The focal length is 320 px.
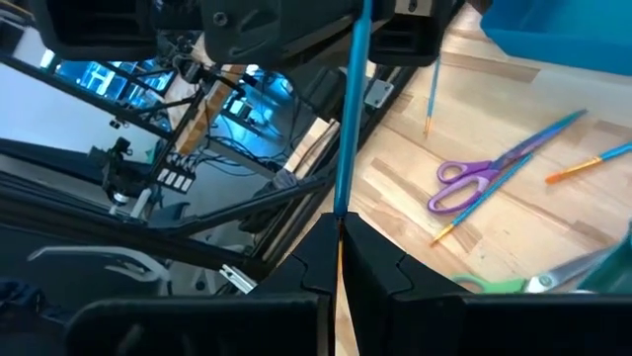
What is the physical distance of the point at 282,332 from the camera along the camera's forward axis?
0.033 metres

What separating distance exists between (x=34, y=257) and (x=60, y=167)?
6.020 feet

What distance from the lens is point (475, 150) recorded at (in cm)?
44.5

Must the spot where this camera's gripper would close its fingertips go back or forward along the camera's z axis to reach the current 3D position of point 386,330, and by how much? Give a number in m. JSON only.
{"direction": "back", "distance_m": 0.046}

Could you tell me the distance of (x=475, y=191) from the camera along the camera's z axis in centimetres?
42.0

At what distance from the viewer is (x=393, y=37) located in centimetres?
17.6

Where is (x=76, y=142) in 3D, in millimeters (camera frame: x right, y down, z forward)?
(-2295, -304, 3055)

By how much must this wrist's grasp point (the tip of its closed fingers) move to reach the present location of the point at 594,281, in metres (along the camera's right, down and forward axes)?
(0.243, 0.078, 0.177)

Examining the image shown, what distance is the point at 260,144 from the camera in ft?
8.309

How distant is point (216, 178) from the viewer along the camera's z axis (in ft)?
5.806

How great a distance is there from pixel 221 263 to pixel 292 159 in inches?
11.10

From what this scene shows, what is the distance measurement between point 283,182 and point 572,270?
20.24 inches

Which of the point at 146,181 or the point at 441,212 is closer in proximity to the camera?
the point at 441,212

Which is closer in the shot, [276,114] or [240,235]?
[240,235]

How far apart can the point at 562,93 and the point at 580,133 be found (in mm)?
63

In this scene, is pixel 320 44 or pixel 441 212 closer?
pixel 320 44

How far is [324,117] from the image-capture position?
21.38 inches

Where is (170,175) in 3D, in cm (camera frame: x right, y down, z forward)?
(-73.4, 0.5, 162.6)

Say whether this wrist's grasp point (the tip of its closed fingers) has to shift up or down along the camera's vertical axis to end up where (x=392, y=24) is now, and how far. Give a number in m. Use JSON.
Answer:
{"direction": "up", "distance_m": 0.101}

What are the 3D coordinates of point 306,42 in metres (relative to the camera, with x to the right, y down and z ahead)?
(-0.003, -0.044, 0.106)

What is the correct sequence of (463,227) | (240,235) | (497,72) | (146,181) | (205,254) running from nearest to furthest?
(463,227)
(497,72)
(205,254)
(240,235)
(146,181)

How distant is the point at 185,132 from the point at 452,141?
53.60 inches

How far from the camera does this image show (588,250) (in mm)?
317

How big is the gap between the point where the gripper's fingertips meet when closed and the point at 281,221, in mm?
575

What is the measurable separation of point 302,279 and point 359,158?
555 mm

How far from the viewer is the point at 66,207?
0.435 metres

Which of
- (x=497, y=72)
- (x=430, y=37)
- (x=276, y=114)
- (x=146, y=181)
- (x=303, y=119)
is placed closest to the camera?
(x=430, y=37)
